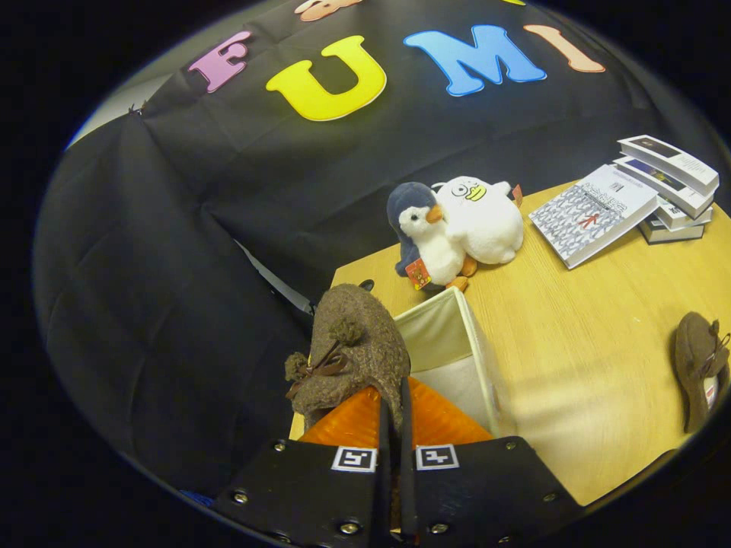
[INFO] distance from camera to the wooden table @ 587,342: 229 millimeters
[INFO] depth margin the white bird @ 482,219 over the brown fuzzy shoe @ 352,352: 243 millimeters
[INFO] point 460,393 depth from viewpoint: 285 millimeters
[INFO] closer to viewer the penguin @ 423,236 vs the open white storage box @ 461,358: the open white storage box
